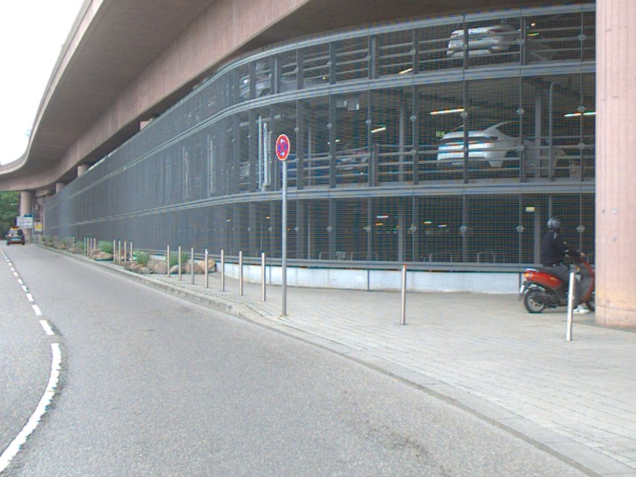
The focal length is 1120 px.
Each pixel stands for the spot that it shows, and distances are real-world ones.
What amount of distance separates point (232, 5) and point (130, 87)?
28195 mm

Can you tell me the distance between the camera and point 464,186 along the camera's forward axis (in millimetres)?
26669

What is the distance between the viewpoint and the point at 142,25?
49.4 metres

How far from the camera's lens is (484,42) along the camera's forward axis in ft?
89.9

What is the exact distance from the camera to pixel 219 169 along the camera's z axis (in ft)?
120

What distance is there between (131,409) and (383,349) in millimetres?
4918

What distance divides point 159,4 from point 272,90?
48.8 ft

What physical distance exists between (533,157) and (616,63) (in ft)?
39.4

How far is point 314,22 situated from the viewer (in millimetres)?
34834

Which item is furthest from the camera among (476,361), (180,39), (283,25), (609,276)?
(180,39)

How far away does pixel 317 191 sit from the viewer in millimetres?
29909

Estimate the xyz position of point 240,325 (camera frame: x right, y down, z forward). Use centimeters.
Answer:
(-124, 135, 1805)

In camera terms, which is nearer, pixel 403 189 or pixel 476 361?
pixel 476 361

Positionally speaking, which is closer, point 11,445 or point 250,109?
point 11,445

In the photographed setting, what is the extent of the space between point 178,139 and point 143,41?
1016 centimetres

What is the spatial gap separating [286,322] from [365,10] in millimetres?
16785

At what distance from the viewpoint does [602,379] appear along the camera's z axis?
35.4 feet

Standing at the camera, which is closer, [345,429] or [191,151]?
[345,429]

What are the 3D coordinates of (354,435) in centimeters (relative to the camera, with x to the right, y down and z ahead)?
(28, 141, 832)

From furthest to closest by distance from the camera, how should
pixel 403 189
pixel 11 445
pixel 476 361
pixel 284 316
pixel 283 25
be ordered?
pixel 283 25
pixel 403 189
pixel 284 316
pixel 476 361
pixel 11 445

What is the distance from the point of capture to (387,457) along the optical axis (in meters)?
7.53

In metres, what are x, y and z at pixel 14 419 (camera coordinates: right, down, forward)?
(-2.55, 1.46, 9.45)

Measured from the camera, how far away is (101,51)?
56843 mm
